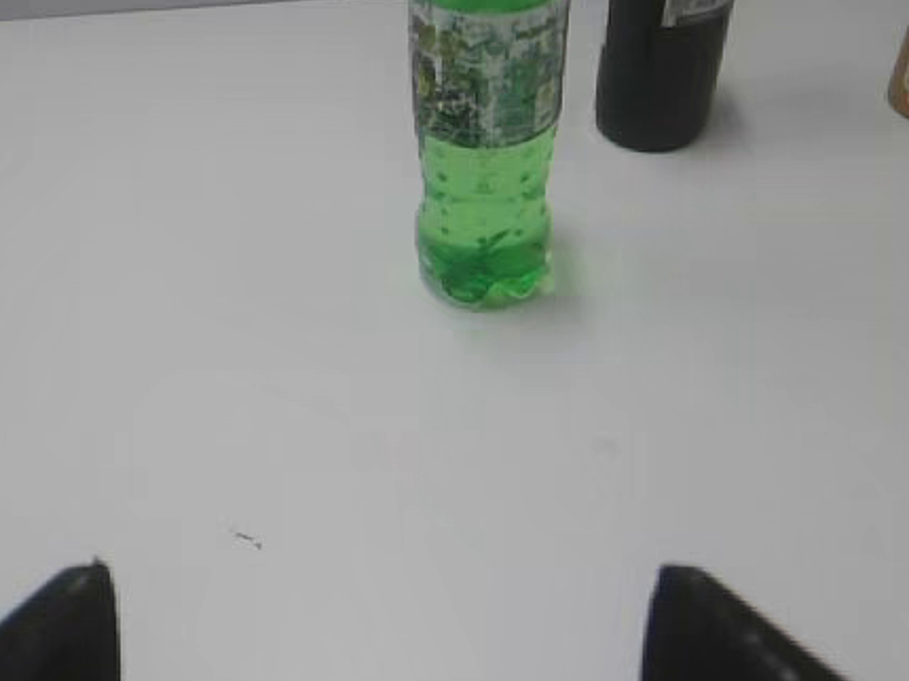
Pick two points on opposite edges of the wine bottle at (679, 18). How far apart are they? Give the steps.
Actual size ≈ 5.4 cm
Opposite edges: (610, 10), (725, 24)
Size in pixels = sqrt((725 - 610)^2 + (24 - 10)^2) = 116 px
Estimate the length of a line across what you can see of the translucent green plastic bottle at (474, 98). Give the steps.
Actual size ≈ 5.7 cm
Opposite edges: (415, 98), (561, 98)
Size in pixels = 561 - 415 = 146 px
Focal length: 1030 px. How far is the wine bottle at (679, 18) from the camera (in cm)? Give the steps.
Distance = focal length * actual size / size in pixels = 1030 * 5.4 / 116 = 47.9 cm
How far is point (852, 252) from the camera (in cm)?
49.5
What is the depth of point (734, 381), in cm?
44.7
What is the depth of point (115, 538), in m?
0.41
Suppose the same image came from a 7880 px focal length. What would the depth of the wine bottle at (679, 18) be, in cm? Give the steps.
Distance = focal length * actual size / size in pixels = 7880 * 5.4 / 116 = 366.8 cm
